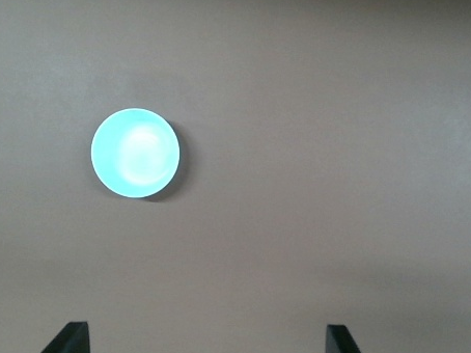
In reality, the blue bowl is 12 centimeters wide.
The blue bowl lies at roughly 57 centimeters from the camera.
